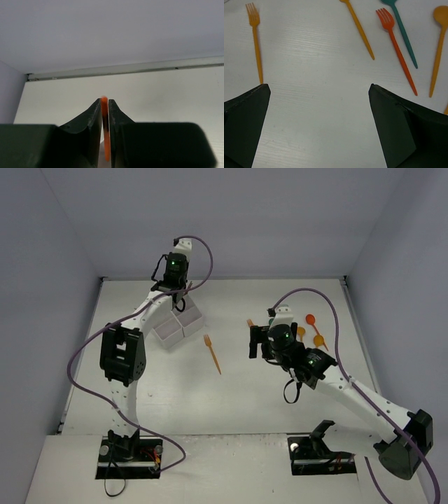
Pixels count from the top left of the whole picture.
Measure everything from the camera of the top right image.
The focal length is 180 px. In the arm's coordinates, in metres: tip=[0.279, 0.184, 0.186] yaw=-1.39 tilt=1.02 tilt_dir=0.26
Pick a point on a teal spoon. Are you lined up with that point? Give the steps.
Teal spoon: pixel (396, 15)
Where the gripper would land if lowered vertically: (331, 91)
Gap right in the image ≈ 0.127 m
Gap up in the image ≈ 0.141 m
Image right, in the arm's axes = (cos(yaw), sin(yaw)) = (cos(-1.39), sin(-1.39)) = (0.180, -0.984)
Image up, in the arm's axes = (-sin(yaw), cos(yaw)) = (0.984, 0.180)
Move = gap right × image right + gap up × image up = 0.127 × (0.180, -0.984) + 0.141 × (0.984, 0.180) = (0.162, -0.100) m
Target = tip + move = (0.279, 0.184) + (0.162, -0.100) = (0.441, 0.084) m
Length of the move = √(0.162² + (-0.100)²) = 0.190 m
Lined up (within 0.02 m)? 0.190 ≥ 0.02, so no
